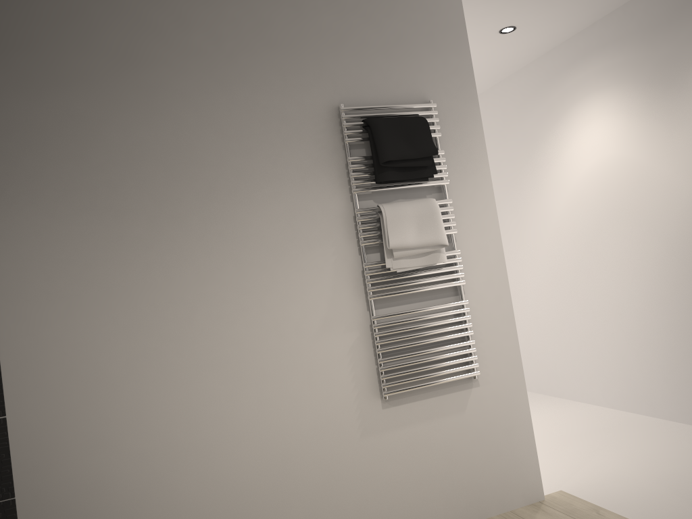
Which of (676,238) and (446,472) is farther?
(676,238)

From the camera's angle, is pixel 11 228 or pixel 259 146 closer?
pixel 11 228

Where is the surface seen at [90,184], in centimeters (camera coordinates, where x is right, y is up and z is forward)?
(-97, 21, 227)

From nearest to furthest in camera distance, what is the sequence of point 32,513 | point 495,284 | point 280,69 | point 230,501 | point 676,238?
1. point 32,513
2. point 230,501
3. point 280,69
4. point 495,284
5. point 676,238

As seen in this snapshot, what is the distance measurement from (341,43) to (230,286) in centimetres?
119

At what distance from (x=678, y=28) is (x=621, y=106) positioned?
0.56 m

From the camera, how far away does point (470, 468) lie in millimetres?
2660

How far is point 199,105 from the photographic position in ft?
8.00

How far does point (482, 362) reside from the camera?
2.74 metres

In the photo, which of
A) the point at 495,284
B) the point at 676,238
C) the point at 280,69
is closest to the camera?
the point at 280,69

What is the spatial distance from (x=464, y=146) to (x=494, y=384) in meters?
1.11

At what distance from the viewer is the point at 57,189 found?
2.23 m

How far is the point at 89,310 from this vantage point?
7.28 ft

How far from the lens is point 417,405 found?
2.61m

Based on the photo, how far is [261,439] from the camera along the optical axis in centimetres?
237

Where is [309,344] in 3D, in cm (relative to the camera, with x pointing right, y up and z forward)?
(-15, -43, 248)

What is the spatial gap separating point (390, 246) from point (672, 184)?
76.7 inches

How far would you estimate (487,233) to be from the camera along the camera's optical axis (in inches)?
111

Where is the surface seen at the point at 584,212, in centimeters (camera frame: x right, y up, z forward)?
(164, 19, 413)

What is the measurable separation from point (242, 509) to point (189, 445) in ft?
1.07

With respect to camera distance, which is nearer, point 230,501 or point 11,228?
point 11,228

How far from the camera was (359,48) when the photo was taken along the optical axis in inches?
107

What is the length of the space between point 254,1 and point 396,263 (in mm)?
1275
